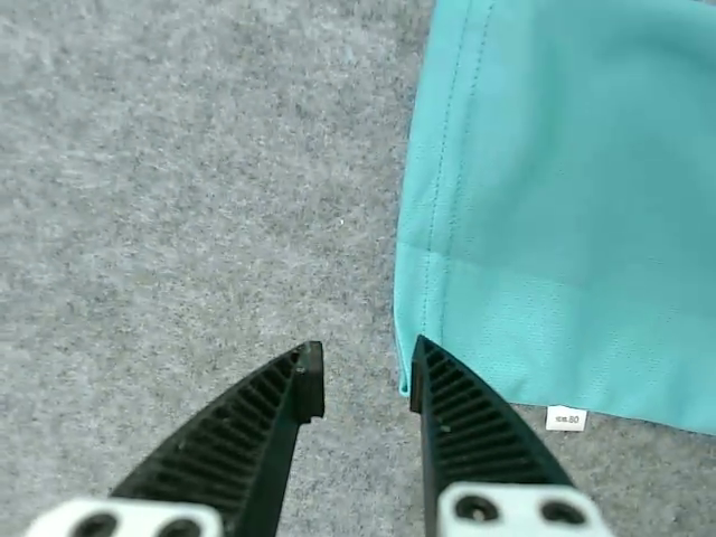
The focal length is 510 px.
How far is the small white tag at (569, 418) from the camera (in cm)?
19.9
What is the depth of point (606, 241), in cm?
17.8
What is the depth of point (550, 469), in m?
0.082
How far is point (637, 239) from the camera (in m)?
0.178
